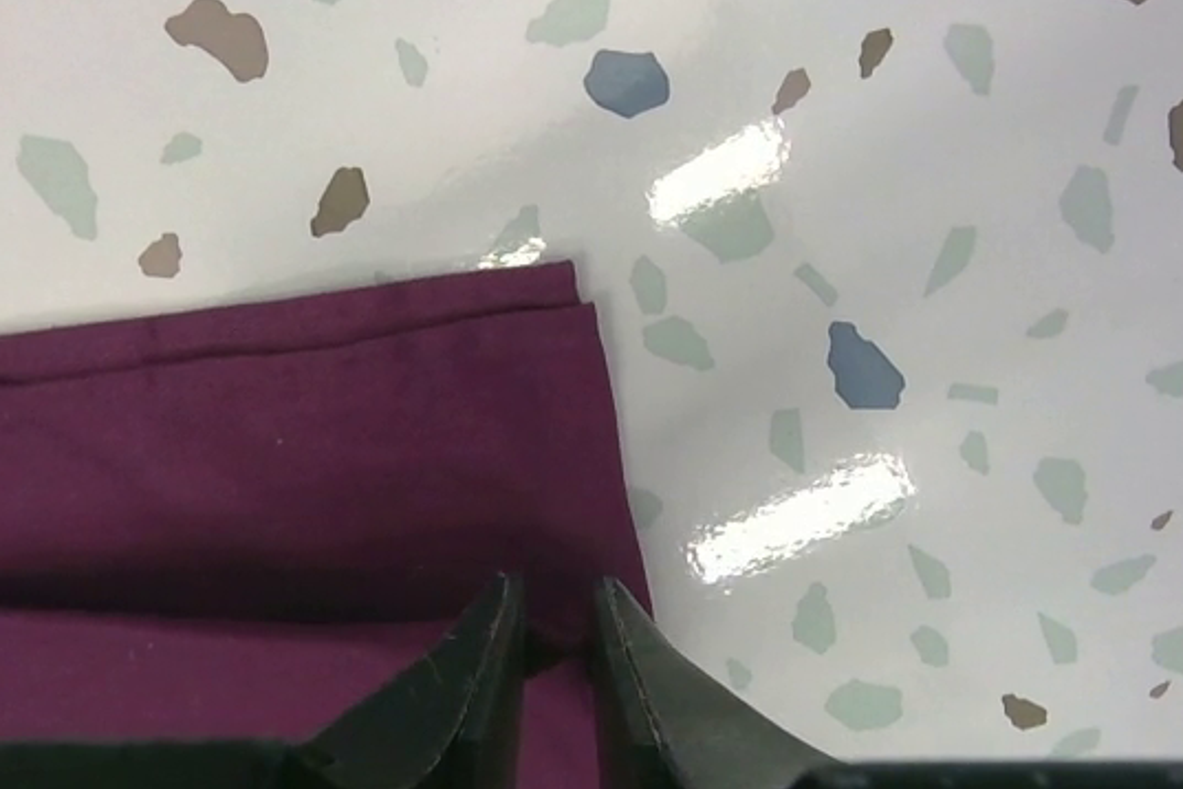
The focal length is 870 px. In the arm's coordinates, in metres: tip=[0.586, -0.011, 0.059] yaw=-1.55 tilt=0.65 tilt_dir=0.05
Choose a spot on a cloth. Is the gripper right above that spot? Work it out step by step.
Cloth: at (254, 479)
Where the gripper would land: (561, 541)
Offset right in the picture ≈ -0.064 m
Offset up in the picture ≈ 0.014 m
Picture right, in the arm's axes = (cos(yaw), sin(yaw)) = (cos(-1.55), sin(-1.55)) = (0.021, -1.000)
Picture up, in the arm's axes = (-sin(yaw), cos(yaw)) = (1.000, 0.021)
Move = offset right × picture right + offset up × picture up = -0.064 × (0.021, -1.000) + 0.014 × (1.000, 0.021) = (0.013, 0.064) m
Goal = tip + move = (0.586, -0.011) + (0.013, 0.064) = (0.599, 0.053) m
Length of the move = √(0.013² + 0.064²) = 0.065 m
Lined up (within 0.02 m)? 0.065 ≥ 0.02, so no
